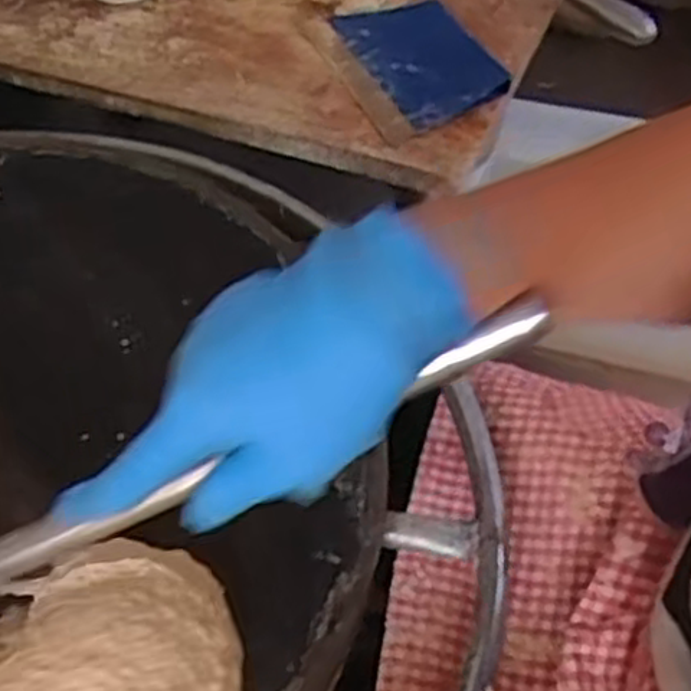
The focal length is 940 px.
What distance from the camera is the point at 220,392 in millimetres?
333

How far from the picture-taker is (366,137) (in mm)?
754

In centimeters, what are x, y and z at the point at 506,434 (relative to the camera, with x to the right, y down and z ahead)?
(10.5, 6.0, 63.4)

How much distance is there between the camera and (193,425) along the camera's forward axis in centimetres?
34.1

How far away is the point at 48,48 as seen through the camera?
0.85 m

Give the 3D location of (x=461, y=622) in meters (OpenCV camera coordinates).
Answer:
(0.069, 0.169, 0.570)

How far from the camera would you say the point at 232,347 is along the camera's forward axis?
13.19 inches

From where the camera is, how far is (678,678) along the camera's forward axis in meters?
0.34

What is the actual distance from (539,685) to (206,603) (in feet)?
0.78

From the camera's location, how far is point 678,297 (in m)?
0.38

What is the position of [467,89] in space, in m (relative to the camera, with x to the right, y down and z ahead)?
(0.095, -0.204, 0.787)

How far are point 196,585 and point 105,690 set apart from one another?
6.7cm

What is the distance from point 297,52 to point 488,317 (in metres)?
0.57

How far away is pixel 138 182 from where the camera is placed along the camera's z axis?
0.69m

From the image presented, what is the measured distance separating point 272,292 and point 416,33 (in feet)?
1.89

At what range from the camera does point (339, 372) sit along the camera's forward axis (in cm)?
32.4

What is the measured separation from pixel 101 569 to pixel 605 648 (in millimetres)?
272
